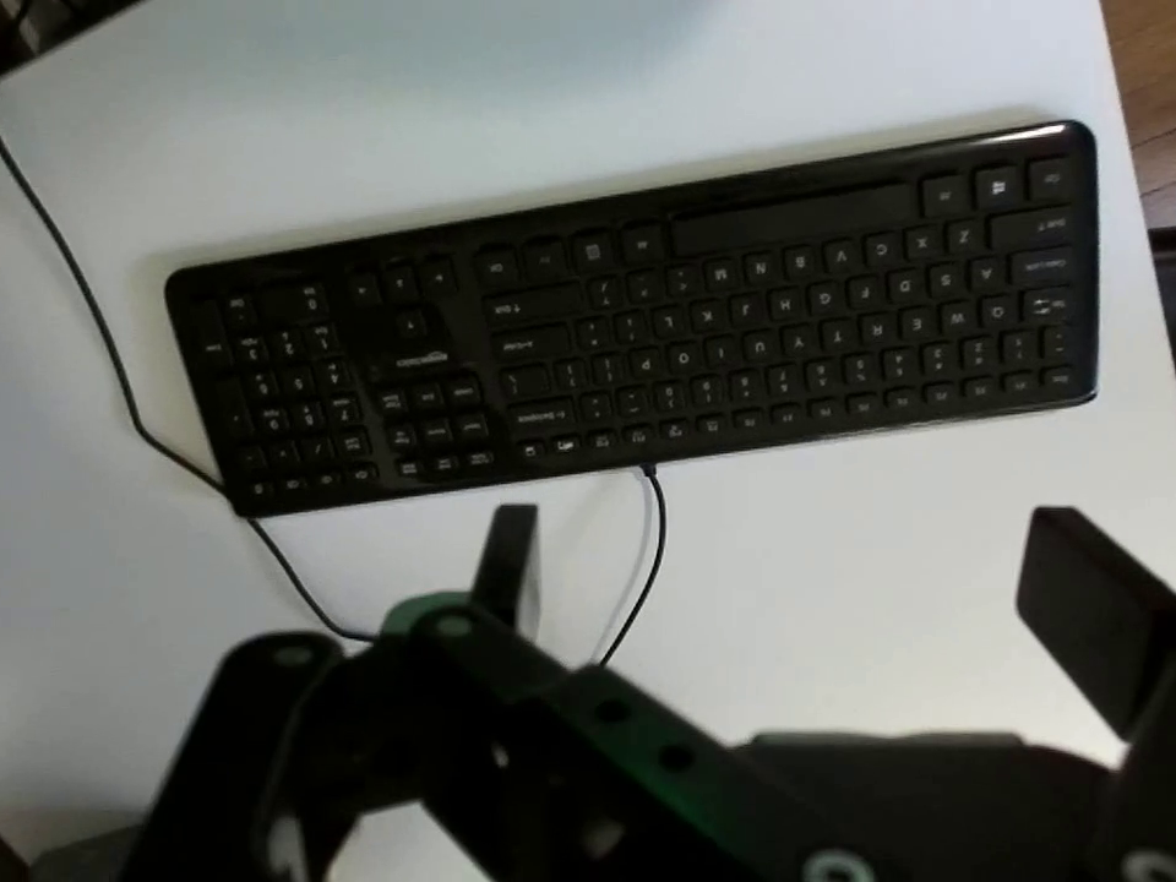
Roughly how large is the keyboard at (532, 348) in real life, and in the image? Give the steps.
Physical size ≈ 44.8 cm
Edge pixels: (197, 403), (1096, 258)
Size in the image = √((1096 − 197)² + (403 − 258)²) = 911 px
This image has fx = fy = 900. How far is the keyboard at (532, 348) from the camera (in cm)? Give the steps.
Distance from the camera = focal length × physical size / size in the image = 900 × 44.8 / 911 = 44.3 cm
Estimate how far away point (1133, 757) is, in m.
0.086
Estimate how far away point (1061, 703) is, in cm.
54.4
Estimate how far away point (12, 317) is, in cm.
47.1
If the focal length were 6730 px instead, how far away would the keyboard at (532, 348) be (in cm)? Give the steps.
Distance from the camera = focal length × physical size / size in the image = 6730 × 44.8 / 911 = 331.0 cm
